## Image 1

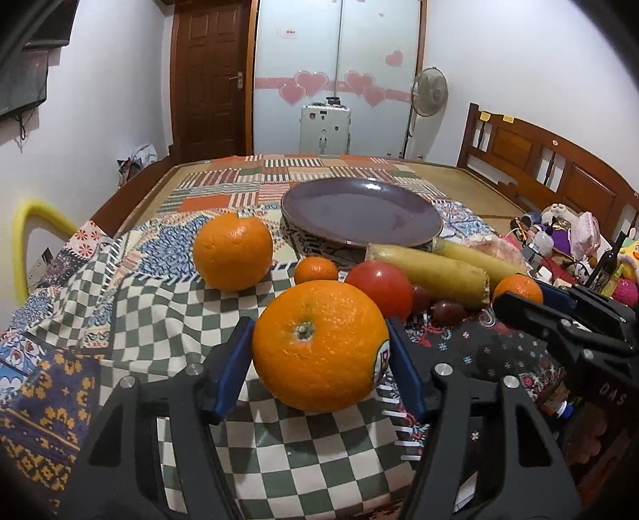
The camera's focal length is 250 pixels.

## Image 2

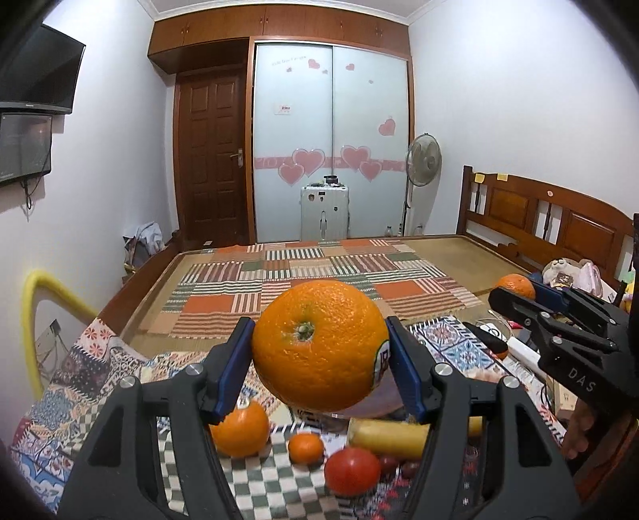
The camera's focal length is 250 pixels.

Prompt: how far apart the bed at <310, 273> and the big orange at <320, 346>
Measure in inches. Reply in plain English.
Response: The real-world distance between the bed at <310, 273> and the big orange at <320, 346> is approximately 37.4 inches.

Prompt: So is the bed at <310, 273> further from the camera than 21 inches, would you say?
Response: yes

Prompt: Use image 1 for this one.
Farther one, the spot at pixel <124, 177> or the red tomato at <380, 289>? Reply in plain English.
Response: Comparing the red tomato at <380, 289> and the spot at pixel <124, 177>, the more distant object is the spot at pixel <124, 177>.

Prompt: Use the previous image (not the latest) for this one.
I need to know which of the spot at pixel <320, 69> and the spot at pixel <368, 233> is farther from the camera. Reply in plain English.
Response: Comparing the spot at pixel <368, 233> and the spot at pixel <320, 69>, the more distant object is the spot at pixel <320, 69>.

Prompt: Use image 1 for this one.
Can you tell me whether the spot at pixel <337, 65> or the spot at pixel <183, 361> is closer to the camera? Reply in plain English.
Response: Of the spot at pixel <337, 65> and the spot at pixel <183, 361>, the camera is closer to the spot at pixel <183, 361>.

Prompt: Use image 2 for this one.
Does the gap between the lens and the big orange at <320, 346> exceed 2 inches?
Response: yes

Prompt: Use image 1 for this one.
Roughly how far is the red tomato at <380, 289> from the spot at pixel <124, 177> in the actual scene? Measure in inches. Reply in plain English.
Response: From the red tomato at <380, 289> to the spot at pixel <124, 177> it is 77.3 inches.

